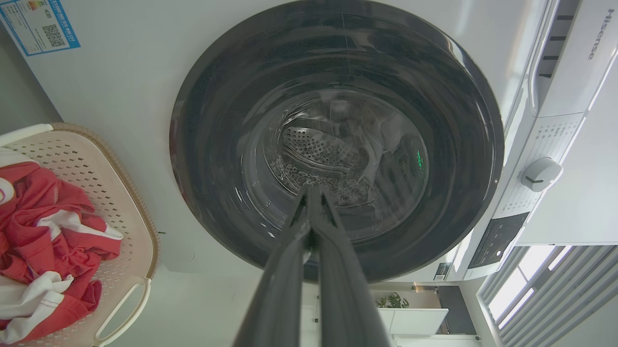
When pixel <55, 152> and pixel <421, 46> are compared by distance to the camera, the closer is pixel <421, 46>.
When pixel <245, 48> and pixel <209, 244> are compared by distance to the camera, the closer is pixel <245, 48>.
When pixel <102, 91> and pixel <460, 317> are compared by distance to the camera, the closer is pixel <102, 91>.
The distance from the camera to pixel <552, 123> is 30 cm.
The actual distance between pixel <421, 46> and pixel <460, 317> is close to 338 cm.
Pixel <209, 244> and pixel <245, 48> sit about 42 cm from each other.
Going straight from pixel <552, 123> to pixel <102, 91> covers 63 cm.
